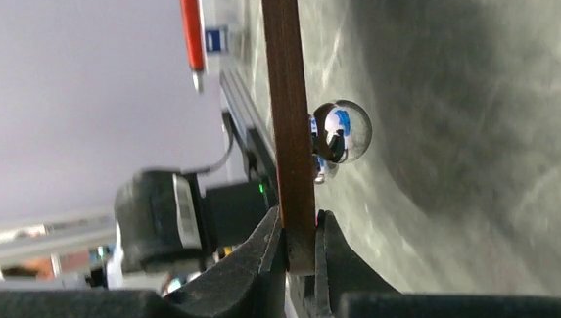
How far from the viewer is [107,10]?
557 millimetres

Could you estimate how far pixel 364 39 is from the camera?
20.1 cm

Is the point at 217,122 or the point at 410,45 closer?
the point at 410,45

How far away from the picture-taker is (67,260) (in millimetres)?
714

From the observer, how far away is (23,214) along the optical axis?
2.310 ft

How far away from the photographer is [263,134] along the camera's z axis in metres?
0.448

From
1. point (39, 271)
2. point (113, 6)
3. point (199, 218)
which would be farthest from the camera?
point (39, 271)

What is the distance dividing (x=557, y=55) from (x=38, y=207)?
0.759 metres

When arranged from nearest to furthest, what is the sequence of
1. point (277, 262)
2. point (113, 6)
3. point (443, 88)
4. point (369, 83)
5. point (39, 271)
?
point (277, 262)
point (443, 88)
point (369, 83)
point (113, 6)
point (39, 271)

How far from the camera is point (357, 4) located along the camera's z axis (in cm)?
20.3

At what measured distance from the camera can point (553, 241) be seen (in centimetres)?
11.2

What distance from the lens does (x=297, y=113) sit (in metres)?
0.115

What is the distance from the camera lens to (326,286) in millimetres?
79

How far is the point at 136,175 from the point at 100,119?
30.9 cm

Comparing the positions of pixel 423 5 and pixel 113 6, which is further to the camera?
pixel 113 6

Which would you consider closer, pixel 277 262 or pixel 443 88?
pixel 277 262

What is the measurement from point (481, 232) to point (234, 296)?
0.103 m

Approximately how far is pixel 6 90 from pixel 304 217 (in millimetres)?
597

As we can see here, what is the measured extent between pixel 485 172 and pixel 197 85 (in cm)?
38.9

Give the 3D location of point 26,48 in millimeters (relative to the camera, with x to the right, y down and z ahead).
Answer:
(-315, -138, 560)

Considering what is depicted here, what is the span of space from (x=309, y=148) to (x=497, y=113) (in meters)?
0.061

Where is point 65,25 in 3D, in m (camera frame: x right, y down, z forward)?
(-0.267, -0.166, 0.556)

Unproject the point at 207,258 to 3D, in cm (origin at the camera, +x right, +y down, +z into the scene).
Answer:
(-6.2, 8.6, 37.4)
